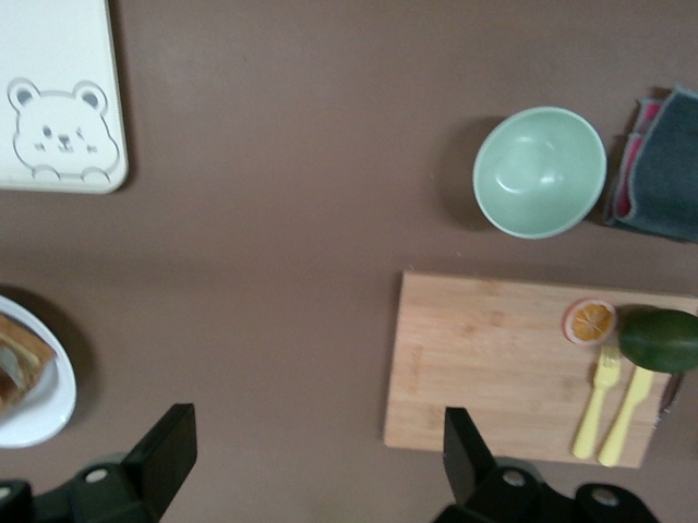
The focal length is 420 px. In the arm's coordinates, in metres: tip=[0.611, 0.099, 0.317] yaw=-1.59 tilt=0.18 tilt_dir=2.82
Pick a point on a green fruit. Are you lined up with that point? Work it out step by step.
Green fruit: at (663, 340)
Spot straight below the gripper: (354, 234)
Gap right in the picture ≈ 0.311 m
Gap up in the picture ≈ -0.093 m
Picture right, in the arm's axes = (cos(yaw), sin(yaw)) = (cos(-1.59), sin(-1.59)) = (-0.019, -1.000)
Picture up, in the arm's axes = (-sin(yaw), cos(yaw)) = (1.000, -0.019)
Move = gap right · picture right + gap up · picture up = 0.311 · (-0.019, -1.000) + (-0.093) · (1.000, -0.019) = (-0.099, -0.309) m
Target = tip + move = (0.611, 0.099) + (-0.099, -0.309) = (0.512, -0.210) m
Distance to move = √((-0.099)² + (-0.309)²) = 0.324 m
Lined up (within 0.02 m)? 0.324 ≥ 0.02, so no
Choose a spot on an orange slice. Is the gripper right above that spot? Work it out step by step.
Orange slice: at (590, 320)
Spot straight below the gripper: (354, 234)
Gap right in the picture ≈ 0.264 m
Gap up in the picture ≈ -0.095 m
Picture right, in the arm's axes = (cos(yaw), sin(yaw)) = (cos(-1.59), sin(-1.59)) = (-0.019, -1.000)
Picture up, in the arm's axes = (-sin(yaw), cos(yaw)) = (1.000, -0.019)
Move = gap right · picture right + gap up · picture up = 0.264 · (-0.019, -1.000) + (-0.095) · (1.000, -0.019) = (-0.100, -0.262) m
Target = tip + move = (0.611, 0.099) + (-0.100, -0.262) = (0.511, -0.163) m
Distance to move = √((-0.100)² + (-0.262)²) = 0.280 m
Lined up (within 0.02 m)? 0.280 ≥ 0.02, so no
